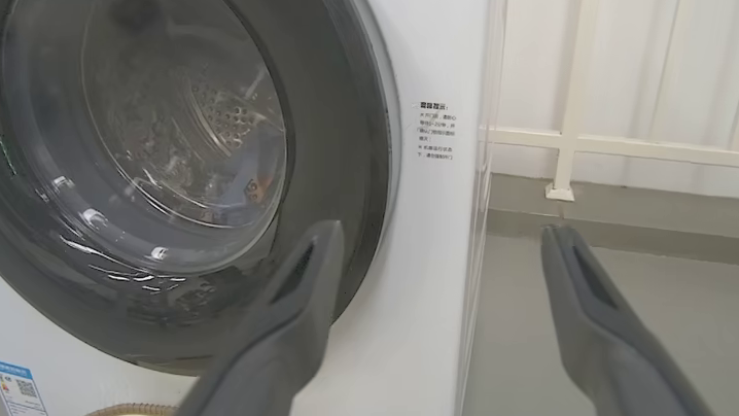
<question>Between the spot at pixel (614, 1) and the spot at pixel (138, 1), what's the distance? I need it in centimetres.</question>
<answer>98</answer>
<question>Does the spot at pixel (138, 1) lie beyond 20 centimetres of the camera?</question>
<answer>Yes.</answer>
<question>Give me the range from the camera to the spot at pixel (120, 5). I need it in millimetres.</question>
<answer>429</answer>
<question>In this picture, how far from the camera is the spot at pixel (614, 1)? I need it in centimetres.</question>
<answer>101</answer>
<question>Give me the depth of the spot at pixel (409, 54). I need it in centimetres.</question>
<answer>37</answer>
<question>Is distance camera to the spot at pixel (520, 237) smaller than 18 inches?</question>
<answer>No.</answer>
